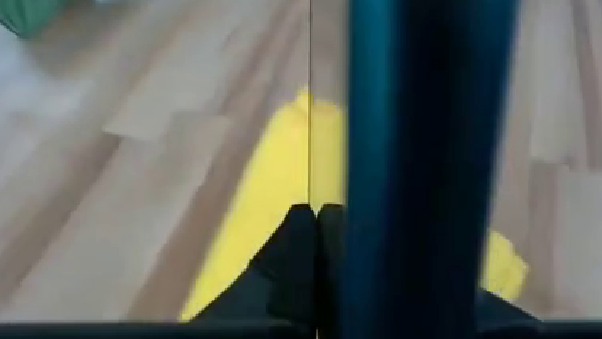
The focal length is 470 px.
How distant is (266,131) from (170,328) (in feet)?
0.89

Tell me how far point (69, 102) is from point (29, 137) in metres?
0.04

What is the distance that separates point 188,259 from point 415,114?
8.88 inches

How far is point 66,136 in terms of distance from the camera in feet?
1.06

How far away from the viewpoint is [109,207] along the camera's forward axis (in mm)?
282

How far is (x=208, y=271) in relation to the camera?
250 mm

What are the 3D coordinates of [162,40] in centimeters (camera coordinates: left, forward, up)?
(11.3, 37.8, 10.6)

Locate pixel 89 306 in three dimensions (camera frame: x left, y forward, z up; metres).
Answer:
(0.110, 0.245, -0.071)

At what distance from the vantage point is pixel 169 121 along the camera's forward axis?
320 mm

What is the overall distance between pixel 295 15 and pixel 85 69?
17.3cm

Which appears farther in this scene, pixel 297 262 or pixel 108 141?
pixel 108 141

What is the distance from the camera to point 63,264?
26.2cm

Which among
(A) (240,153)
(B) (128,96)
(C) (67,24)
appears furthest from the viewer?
(C) (67,24)

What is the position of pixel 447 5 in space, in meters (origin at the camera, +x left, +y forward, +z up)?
(-0.014, 0.045, 0.016)

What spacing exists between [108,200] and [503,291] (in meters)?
0.22

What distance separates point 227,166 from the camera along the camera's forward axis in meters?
0.29

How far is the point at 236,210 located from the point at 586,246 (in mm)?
183

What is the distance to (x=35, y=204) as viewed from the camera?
0.29 meters

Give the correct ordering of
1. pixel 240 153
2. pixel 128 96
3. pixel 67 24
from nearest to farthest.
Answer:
pixel 240 153 < pixel 128 96 < pixel 67 24

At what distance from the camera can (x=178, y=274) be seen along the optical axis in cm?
25.0

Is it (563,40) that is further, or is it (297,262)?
(563,40)

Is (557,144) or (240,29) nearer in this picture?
(557,144)

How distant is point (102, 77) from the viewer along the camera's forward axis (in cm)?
35.6
